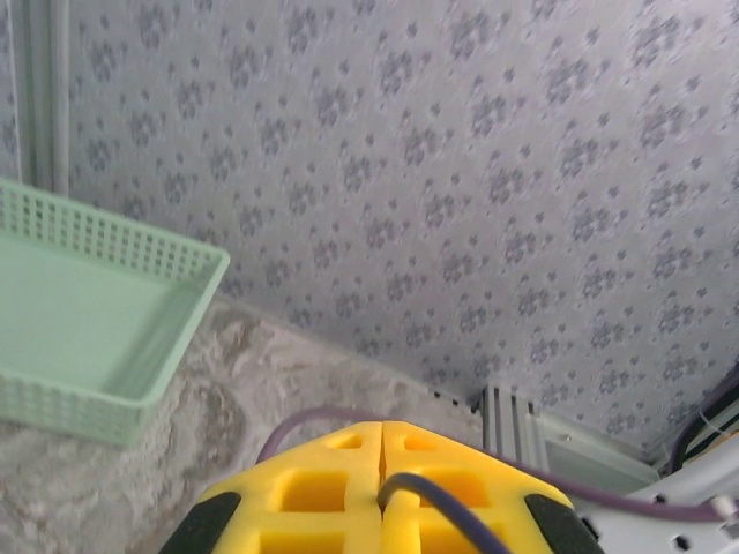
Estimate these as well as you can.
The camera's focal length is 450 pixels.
From the lens, the spot at (x=258, y=444) is about 48.4 centimeters away.
The direct distance between the spot at (x=49, y=433) and the spot at (x=258, y=444) works out to 19.2 centimeters.
Relative to the camera, the spot at (x=330, y=350) sits at a depth of 64.1 centimeters.
The spot at (x=225, y=382) lies at roughly 53.1 centimeters from the camera.
The spot at (x=562, y=210) is at a depth of 55.6 centimeters.
Of the spot at (x=49, y=433) and the spot at (x=613, y=261), the one nearer the lens is the spot at (x=49, y=433).
Relative to the camera, the spot at (x=51, y=120) sits at a depth of 60.2 centimeters.
